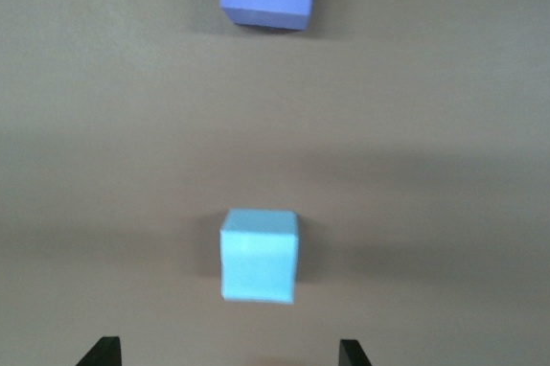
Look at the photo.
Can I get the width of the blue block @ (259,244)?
6.1 centimetres
